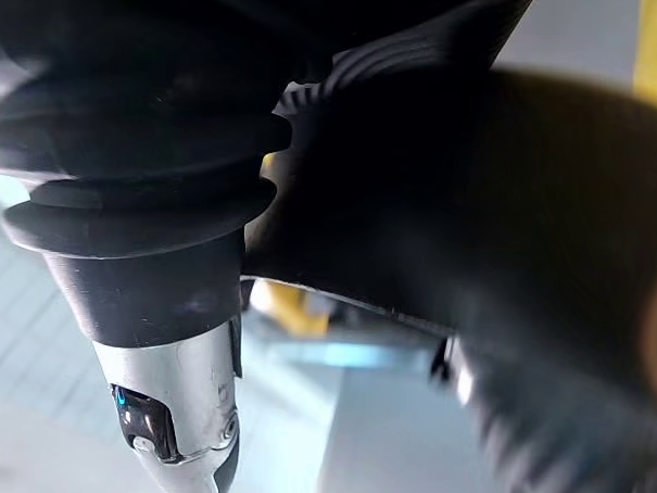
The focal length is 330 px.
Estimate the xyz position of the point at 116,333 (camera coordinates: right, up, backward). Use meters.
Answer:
(-0.053, -0.022, -0.079)

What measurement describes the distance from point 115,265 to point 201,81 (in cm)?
4.2

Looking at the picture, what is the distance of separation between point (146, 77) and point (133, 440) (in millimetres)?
102

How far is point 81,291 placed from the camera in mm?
72

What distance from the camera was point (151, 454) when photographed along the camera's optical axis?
9.7 centimetres

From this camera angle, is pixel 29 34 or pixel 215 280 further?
pixel 215 280

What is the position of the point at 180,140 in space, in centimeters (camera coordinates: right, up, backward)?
(-2.6, 1.8, -5.8)

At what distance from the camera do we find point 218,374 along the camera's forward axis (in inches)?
3.77

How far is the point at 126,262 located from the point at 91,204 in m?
0.015

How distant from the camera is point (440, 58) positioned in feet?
0.306

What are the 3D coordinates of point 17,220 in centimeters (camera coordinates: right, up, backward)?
(-5.9, 0.5, -6.0)

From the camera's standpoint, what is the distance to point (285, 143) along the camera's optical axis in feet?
0.248

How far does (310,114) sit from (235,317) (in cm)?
6.5

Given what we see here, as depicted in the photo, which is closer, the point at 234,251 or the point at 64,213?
the point at 64,213

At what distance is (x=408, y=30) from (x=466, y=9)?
0.59 inches

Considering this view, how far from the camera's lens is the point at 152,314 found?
7.7cm

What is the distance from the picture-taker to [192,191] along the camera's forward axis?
0.214 ft

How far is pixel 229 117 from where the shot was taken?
0.209ft

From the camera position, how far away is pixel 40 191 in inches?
2.33

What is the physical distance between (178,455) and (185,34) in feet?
0.368
